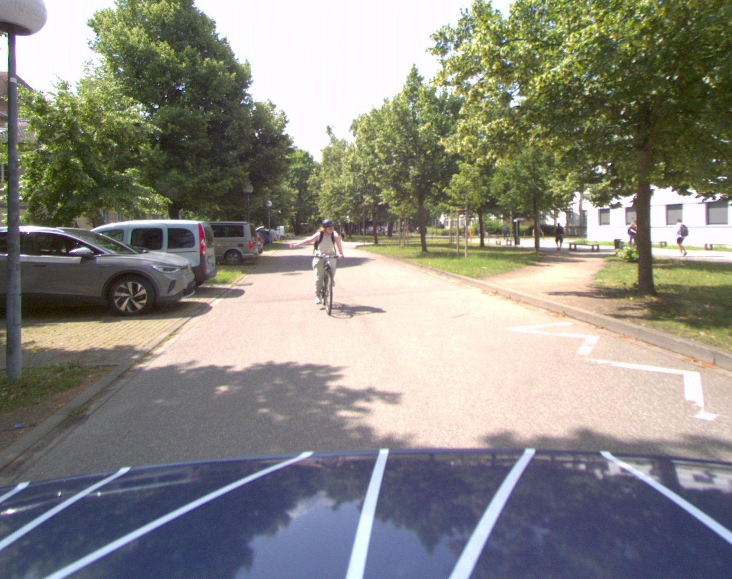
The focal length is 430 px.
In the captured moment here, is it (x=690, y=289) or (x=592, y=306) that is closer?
(x=592, y=306)

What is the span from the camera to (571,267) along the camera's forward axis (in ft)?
52.1

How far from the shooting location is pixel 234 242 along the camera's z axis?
19340 millimetres

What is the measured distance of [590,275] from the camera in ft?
42.0

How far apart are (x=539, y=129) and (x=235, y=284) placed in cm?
1012

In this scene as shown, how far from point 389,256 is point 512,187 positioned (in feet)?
24.5

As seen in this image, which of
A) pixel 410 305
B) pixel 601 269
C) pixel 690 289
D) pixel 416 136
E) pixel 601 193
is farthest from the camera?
pixel 416 136

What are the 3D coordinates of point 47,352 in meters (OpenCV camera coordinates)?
(-4.45, 0.84, 6.44)

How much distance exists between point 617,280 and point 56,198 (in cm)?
1663

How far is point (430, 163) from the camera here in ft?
57.5

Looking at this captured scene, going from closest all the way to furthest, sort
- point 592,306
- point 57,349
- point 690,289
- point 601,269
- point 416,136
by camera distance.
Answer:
point 57,349
point 592,306
point 690,289
point 601,269
point 416,136

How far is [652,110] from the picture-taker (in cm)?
619

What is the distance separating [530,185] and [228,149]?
54.0 feet

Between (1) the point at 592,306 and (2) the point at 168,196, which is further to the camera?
(2) the point at 168,196

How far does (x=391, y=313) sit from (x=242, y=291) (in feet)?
18.5

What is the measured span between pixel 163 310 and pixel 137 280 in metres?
0.70

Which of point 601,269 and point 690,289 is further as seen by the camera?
point 601,269

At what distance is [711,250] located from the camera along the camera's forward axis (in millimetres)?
24054

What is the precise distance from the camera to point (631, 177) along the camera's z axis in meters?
9.03

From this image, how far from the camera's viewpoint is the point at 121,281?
8.57 meters

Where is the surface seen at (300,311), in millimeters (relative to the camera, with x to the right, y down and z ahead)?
(-1328, 415, 9079)

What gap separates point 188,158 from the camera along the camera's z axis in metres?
19.9

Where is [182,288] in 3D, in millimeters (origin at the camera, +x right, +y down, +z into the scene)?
(-3500, -60, 8523)
